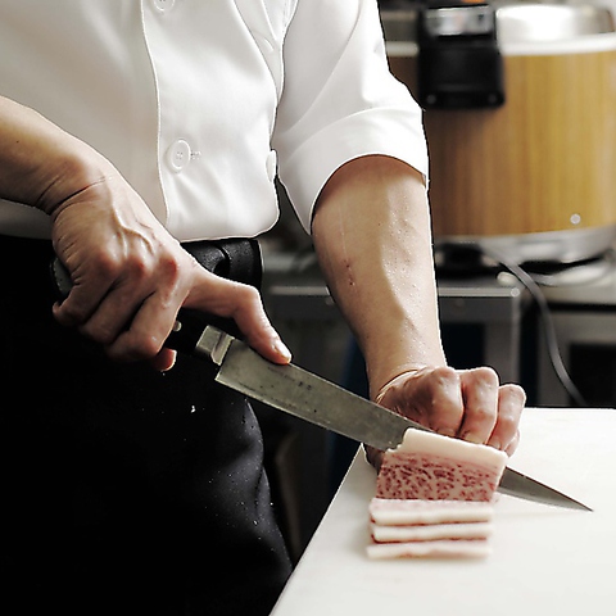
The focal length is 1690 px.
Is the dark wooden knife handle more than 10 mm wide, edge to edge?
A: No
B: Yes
B
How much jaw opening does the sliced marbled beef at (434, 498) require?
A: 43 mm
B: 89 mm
B
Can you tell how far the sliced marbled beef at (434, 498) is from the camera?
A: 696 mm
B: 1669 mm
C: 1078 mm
C
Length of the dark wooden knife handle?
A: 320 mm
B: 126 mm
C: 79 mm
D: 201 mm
B
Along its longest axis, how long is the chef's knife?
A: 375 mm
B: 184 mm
A
